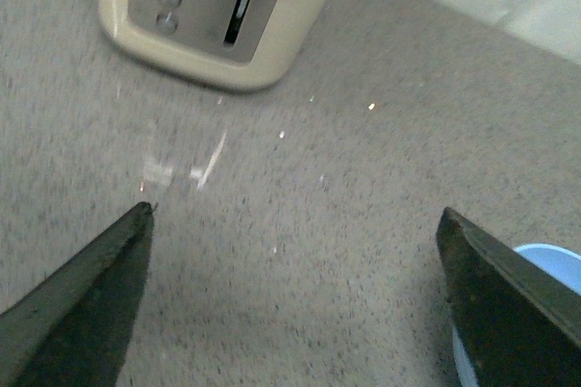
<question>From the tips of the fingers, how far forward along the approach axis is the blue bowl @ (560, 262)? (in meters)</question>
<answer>0.121</answer>
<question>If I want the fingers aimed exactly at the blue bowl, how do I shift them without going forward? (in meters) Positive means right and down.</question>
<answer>[+0.197, +0.141]</answer>
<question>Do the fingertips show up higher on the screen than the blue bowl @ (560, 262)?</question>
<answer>yes</answer>
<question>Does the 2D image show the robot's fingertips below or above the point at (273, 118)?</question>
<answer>below</answer>
